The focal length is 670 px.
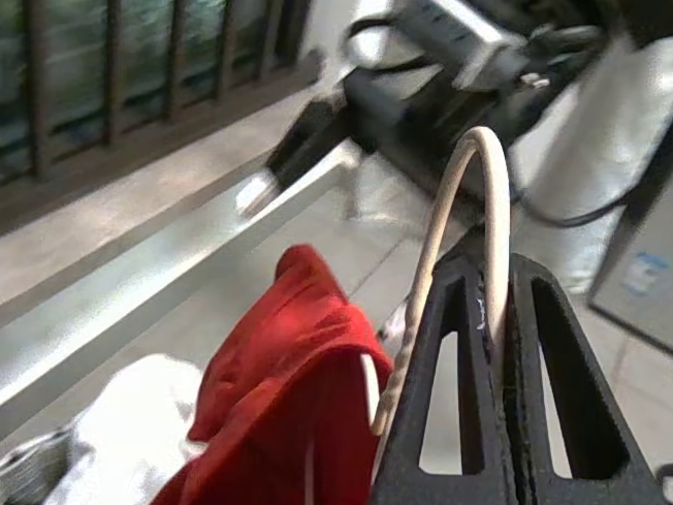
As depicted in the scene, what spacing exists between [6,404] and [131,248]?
0.926 ft

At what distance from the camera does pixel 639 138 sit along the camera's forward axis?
77.2 centimetres

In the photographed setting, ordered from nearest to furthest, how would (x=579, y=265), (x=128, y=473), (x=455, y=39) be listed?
(x=455, y=39) < (x=128, y=473) < (x=579, y=265)

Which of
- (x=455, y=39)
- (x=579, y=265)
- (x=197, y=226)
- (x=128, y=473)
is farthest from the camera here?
(x=197, y=226)

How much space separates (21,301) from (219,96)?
1.670ft

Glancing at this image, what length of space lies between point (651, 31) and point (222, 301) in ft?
3.389

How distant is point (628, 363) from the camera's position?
1.484 metres

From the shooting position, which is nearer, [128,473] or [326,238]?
[128,473]

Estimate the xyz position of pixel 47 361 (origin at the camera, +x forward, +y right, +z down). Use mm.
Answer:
(1060, -423, 165)

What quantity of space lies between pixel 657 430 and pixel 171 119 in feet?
3.714

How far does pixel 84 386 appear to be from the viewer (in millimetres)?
1142

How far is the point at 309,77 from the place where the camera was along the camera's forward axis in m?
1.438

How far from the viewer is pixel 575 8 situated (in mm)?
343

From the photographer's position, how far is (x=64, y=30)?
36.48 inches

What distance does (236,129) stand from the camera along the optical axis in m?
1.260

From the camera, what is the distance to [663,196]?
1.369 meters

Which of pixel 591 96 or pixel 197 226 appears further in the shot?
pixel 197 226

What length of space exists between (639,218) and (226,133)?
886 millimetres

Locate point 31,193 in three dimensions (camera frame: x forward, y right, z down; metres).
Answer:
(0.947, -0.391, -0.074)

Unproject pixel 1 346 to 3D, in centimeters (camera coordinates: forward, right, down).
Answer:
(96.5, -44.3, 12.9)

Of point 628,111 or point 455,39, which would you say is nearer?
point 455,39

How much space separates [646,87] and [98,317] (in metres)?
0.871

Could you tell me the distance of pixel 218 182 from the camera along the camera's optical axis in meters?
1.150
